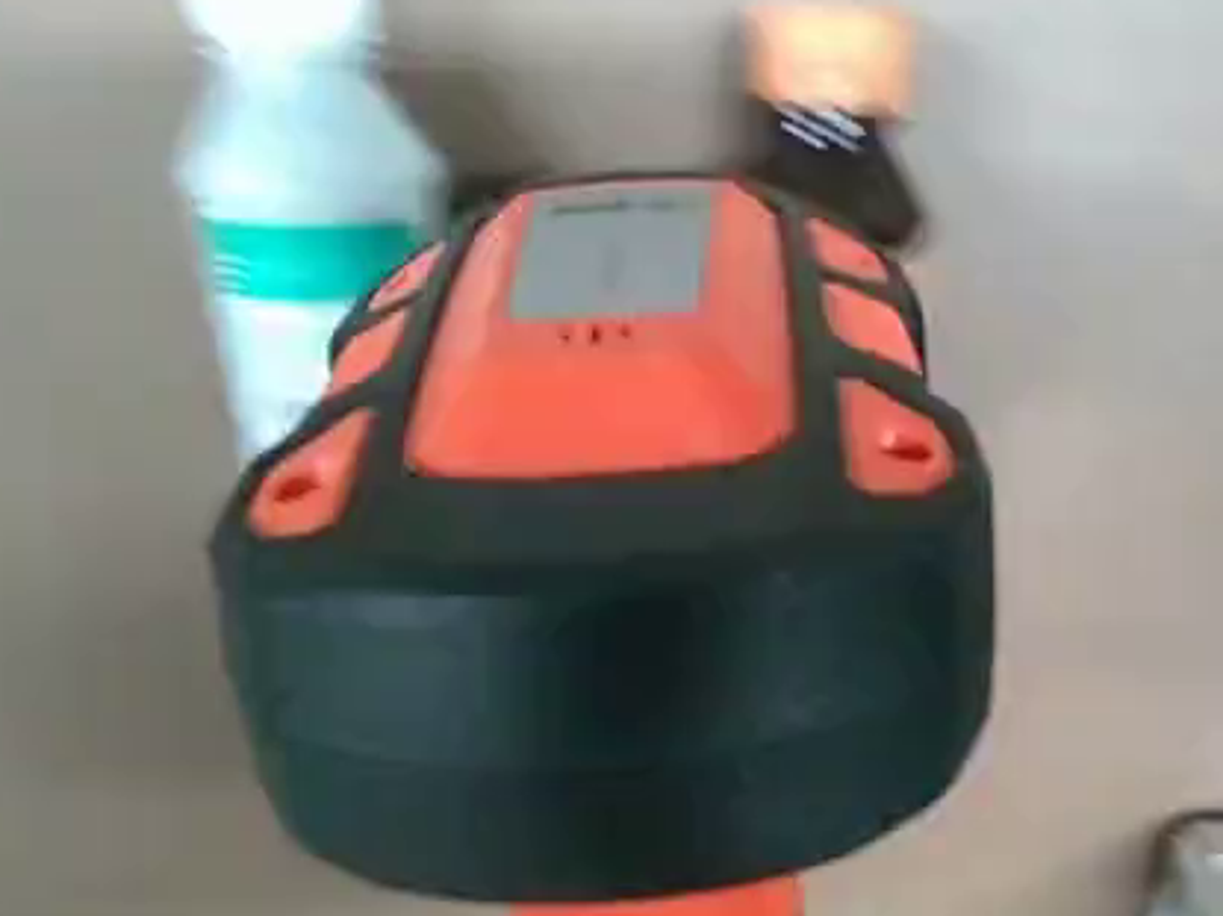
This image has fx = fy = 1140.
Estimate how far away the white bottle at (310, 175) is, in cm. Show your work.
Physical size ≈ 4.5 cm
Edge pixels: (191, 203), (429, 148)
Apparent size = √((429 - 191)² + (203 - 148)²) = 244 px
Distance = focal length × physical size / apparent size = 1140 × 4.5 / 244 = 21.0 cm
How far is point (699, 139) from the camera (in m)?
0.240
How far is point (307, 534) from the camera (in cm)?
7.8
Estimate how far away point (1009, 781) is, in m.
0.326
